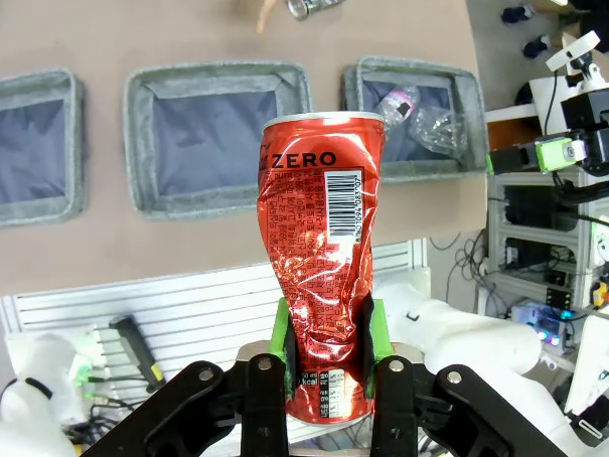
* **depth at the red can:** 130 mm.
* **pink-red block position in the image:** Not in this picture.
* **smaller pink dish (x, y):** Smaller pink dish not found.
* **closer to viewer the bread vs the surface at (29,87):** No bread in this image.
